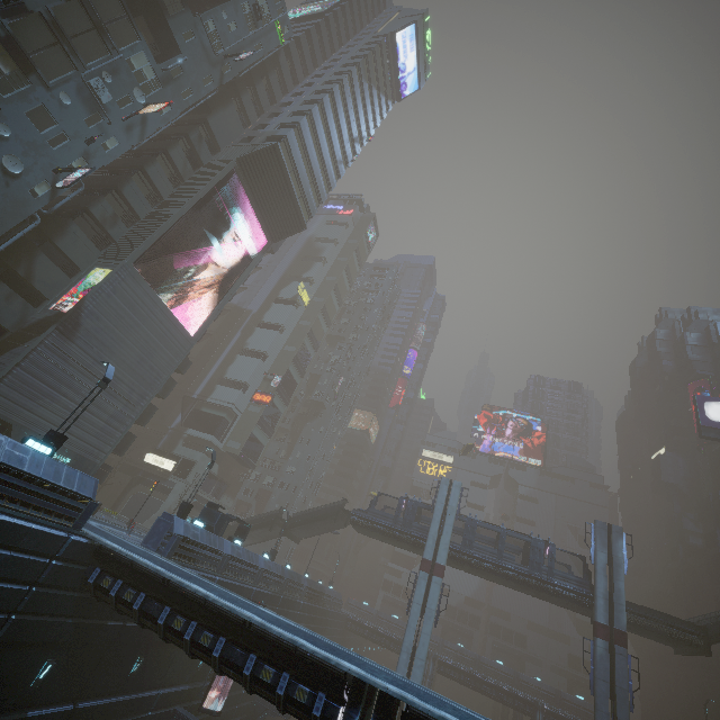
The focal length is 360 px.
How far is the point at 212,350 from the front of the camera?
59.9 meters

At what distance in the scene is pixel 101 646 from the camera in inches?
667

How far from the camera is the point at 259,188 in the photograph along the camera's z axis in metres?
36.3

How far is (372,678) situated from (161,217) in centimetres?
3241

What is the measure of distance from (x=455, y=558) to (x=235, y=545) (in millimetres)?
20630

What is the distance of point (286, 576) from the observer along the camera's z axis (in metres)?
34.8

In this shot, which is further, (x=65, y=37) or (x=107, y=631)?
(x=65, y=37)

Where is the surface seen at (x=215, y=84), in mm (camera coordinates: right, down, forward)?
(-12938, -24617, 32219)

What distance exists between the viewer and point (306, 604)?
38.8 m

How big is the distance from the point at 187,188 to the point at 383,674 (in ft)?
119

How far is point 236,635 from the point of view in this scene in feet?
41.8

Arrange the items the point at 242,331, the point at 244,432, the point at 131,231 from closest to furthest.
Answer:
the point at 131,231 < the point at 244,432 < the point at 242,331

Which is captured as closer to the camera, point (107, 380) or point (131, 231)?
point (107, 380)

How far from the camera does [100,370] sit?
25578mm

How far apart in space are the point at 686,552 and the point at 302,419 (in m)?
74.0

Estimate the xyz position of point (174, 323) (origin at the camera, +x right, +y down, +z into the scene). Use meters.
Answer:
(-15.76, -3.11, 30.66)

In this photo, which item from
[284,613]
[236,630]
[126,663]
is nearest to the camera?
[236,630]

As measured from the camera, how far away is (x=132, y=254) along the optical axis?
2614 centimetres

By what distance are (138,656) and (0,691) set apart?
688cm

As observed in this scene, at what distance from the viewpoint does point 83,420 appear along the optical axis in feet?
82.3

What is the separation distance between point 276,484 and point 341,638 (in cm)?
2539

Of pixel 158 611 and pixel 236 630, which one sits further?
pixel 158 611

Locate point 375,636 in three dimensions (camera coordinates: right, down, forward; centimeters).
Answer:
(220, 4004, 5219)
